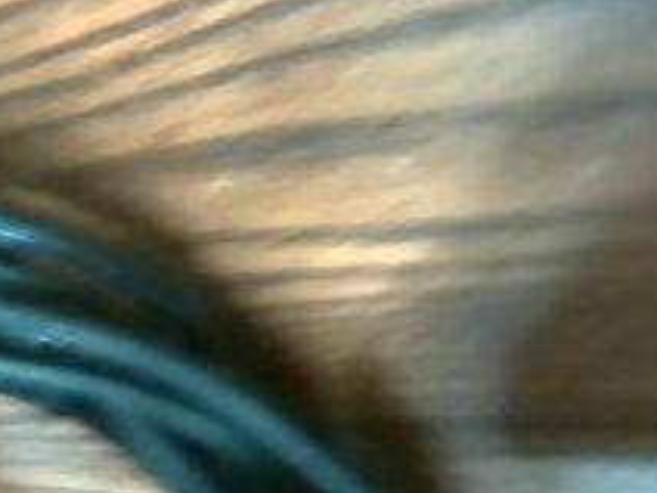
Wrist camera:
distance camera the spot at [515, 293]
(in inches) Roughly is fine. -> 4 inches
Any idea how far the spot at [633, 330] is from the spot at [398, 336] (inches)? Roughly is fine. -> 1 inch
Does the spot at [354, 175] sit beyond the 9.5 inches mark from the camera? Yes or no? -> no
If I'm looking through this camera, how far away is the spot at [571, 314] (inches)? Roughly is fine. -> 4 inches
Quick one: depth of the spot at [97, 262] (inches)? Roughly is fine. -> 5 inches
